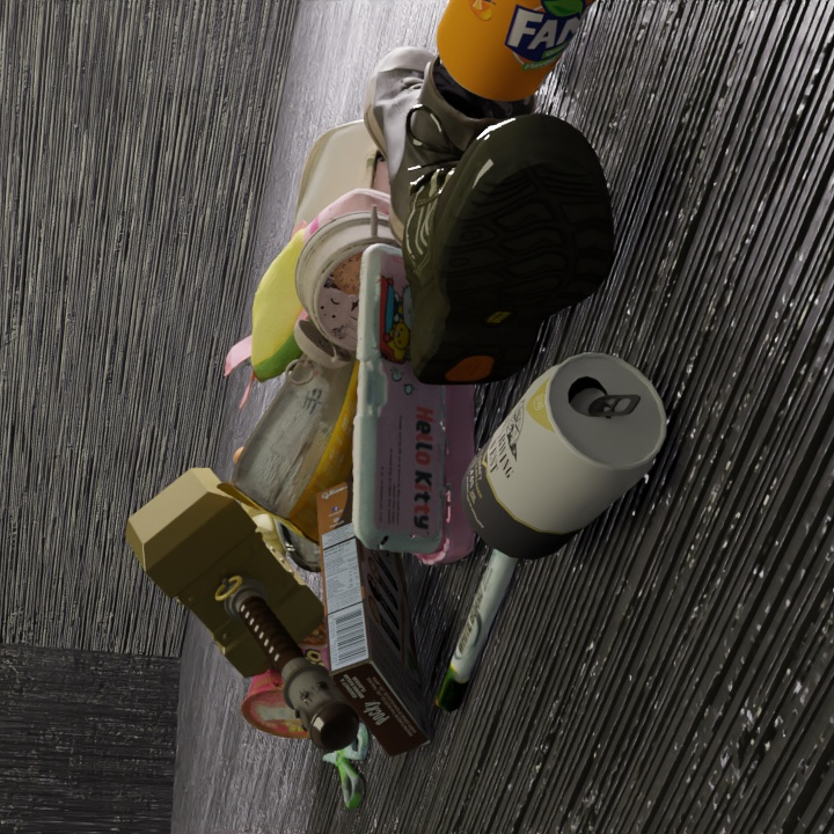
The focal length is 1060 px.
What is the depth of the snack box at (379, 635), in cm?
79.6
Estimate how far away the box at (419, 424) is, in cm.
71.9
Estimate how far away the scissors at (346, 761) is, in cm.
99.0
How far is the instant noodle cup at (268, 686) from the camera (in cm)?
107.8
